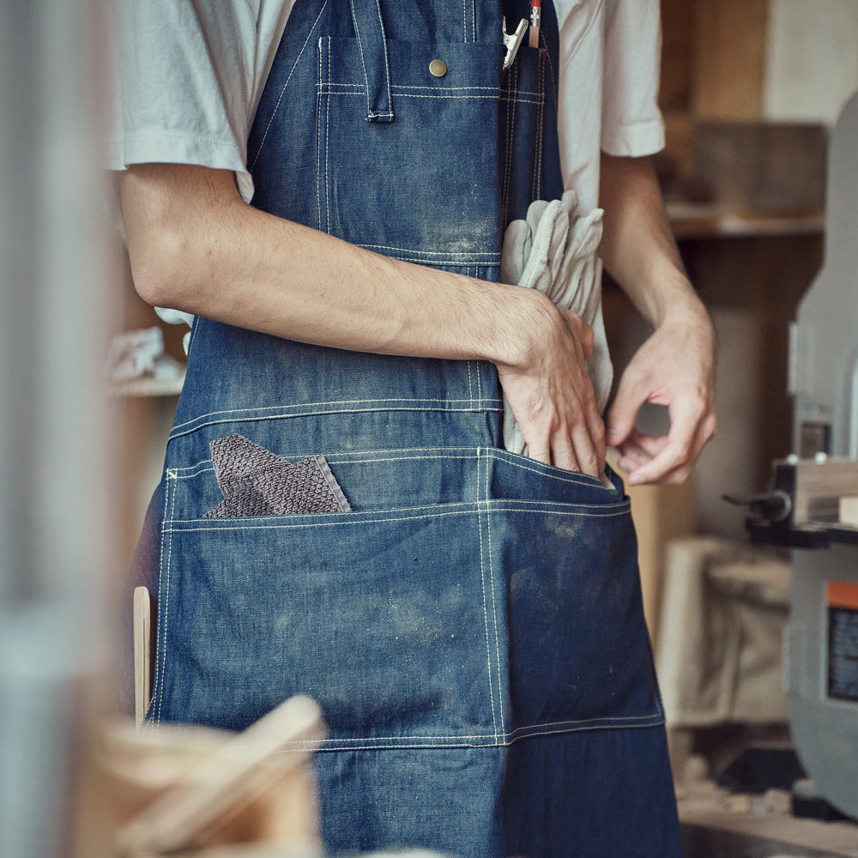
Please estimate the real-world length of the apron front pocket near <335, 624>, taking its longest visible dimension.
(1) 14 centimeters
(2) 25 centimeters
(2) 25 centimeters
i need the depth for the leather work glove near <562, 280>
(1) 125 centimeters
(2) 183 centimeters
(1) 125 centimeters
